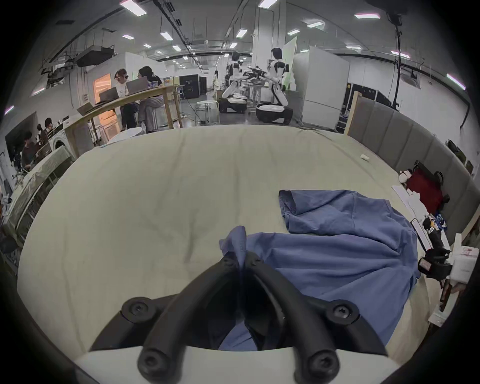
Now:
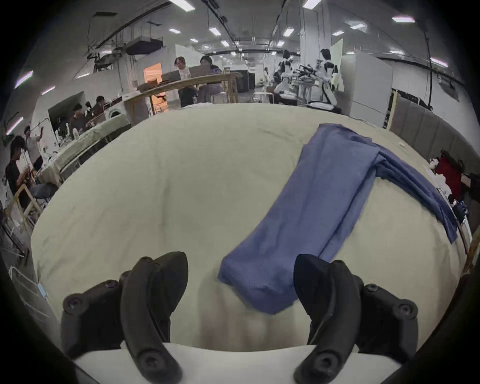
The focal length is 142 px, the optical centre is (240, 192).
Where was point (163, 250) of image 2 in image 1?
out of view
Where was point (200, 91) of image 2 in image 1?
[141, 106]
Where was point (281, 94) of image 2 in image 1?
[230, 98]
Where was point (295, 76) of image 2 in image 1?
[245, 79]
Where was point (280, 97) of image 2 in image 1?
[228, 102]
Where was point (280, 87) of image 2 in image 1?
[229, 91]
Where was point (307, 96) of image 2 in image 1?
[257, 98]
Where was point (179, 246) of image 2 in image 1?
out of view
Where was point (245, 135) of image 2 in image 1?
[125, 237]
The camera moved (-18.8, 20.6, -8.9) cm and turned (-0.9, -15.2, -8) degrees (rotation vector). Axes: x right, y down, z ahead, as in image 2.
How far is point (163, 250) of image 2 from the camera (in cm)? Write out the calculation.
Same point in image 1: out of view, so can't triangulate
Depth by eye ≈ 13.7 cm
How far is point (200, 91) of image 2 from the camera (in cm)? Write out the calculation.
Same point in image 1: (141, 106)
Lens distortion: too large to triangulate
Depth by eye ≈ 192.3 cm
